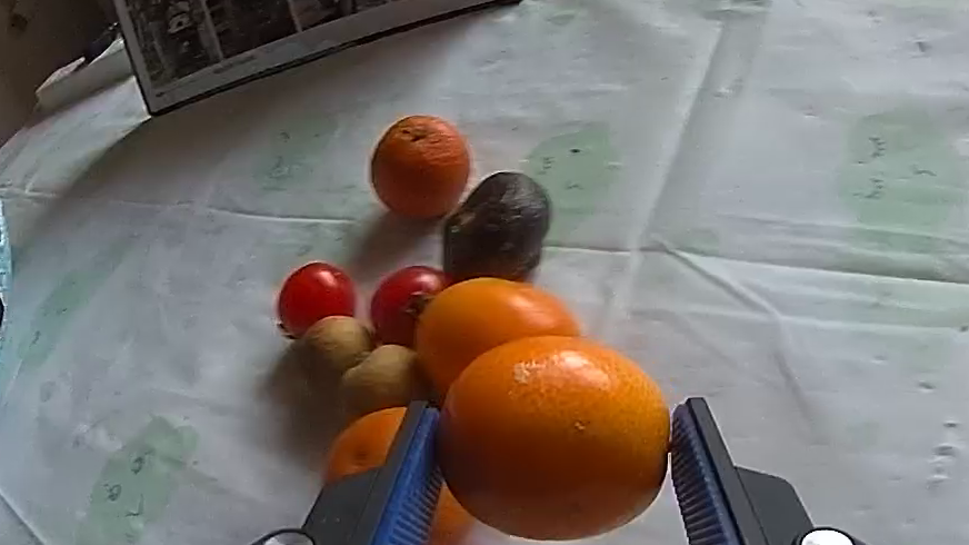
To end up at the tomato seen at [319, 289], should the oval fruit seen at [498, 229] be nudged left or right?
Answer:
left
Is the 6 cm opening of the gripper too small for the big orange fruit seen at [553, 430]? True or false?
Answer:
false
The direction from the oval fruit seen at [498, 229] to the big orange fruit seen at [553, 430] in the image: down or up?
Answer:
down
